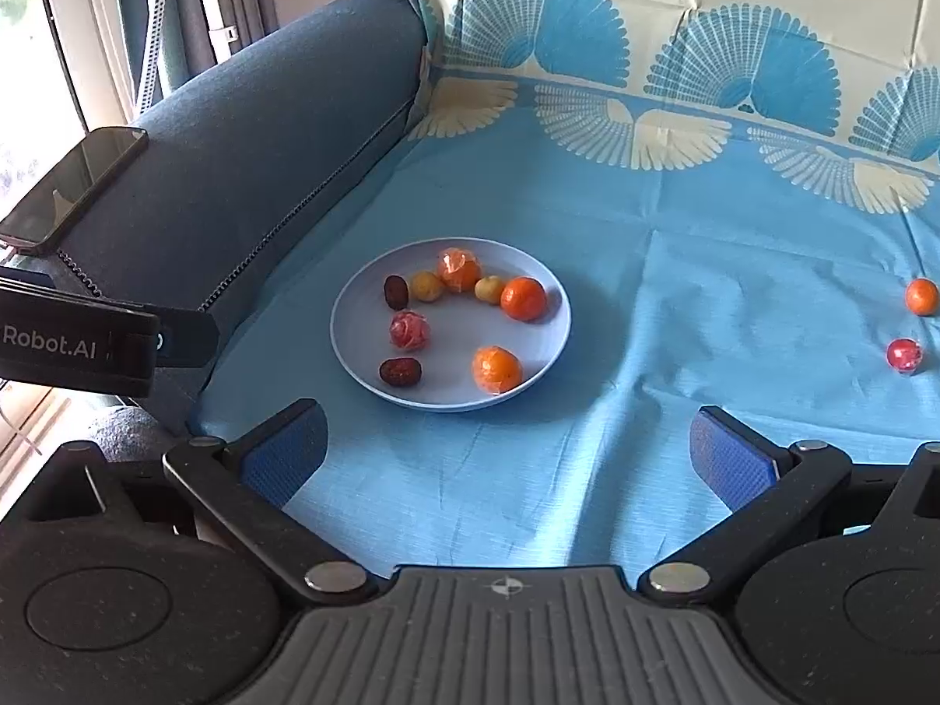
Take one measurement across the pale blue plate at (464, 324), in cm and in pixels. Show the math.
True size ≈ 19.4 cm
Edges: (330, 325), (569, 325)
Apparent size = 569 - 330 = 239 px
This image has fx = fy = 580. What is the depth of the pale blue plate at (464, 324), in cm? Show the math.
Distance from the camera = focal length · true size / apparent size = 580 · 19.4 / 239 = 47.1 cm
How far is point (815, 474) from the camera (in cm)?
7.9
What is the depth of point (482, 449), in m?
0.399
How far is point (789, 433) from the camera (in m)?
0.391
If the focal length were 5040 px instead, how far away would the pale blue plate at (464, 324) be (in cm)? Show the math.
Distance from the camera = focal length · true size / apparent size = 5040 · 19.4 / 239 = 409.1 cm
